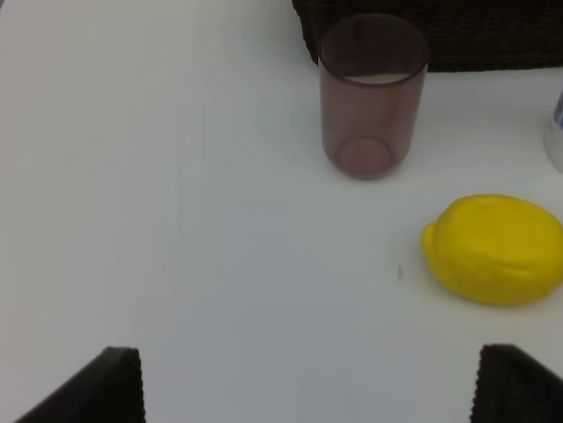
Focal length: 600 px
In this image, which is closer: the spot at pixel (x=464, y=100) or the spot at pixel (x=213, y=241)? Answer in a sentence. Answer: Of the spot at pixel (x=464, y=100) and the spot at pixel (x=213, y=241), the one in front from the camera's view is the spot at pixel (x=213, y=241).
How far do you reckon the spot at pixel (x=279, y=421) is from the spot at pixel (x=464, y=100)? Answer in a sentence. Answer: The direct distance between the spot at pixel (x=279, y=421) and the spot at pixel (x=464, y=100) works out to 0.298 metres.
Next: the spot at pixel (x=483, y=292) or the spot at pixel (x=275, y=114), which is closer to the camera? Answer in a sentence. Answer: The spot at pixel (x=483, y=292) and the spot at pixel (x=275, y=114) differ in depth, and the closer of them is the spot at pixel (x=483, y=292).
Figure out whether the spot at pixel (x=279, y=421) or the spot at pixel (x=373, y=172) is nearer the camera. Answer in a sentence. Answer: Of the spot at pixel (x=373, y=172) and the spot at pixel (x=279, y=421), nearest the camera position is the spot at pixel (x=279, y=421).
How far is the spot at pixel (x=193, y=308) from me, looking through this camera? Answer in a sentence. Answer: The spot at pixel (x=193, y=308) is at a depth of 0.393 metres.
